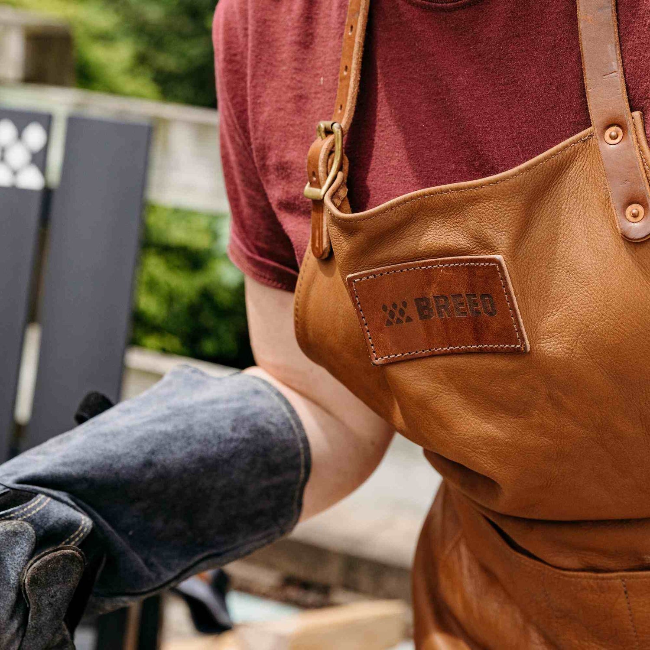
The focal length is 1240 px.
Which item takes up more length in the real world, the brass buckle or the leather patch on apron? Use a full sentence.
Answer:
Of the brass buckle and the leather patch on apron, the bigger one in real life is the leather patch on apron.
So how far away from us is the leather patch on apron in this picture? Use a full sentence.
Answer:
In this image, the depth of the leather patch on apron is roughly 65.6 cm.
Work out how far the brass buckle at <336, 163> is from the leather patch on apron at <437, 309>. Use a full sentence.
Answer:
Taking depth into account, the brass buckle at <336, 163> and the leather patch on apron at <437, 309> are 9.8 cm apart.
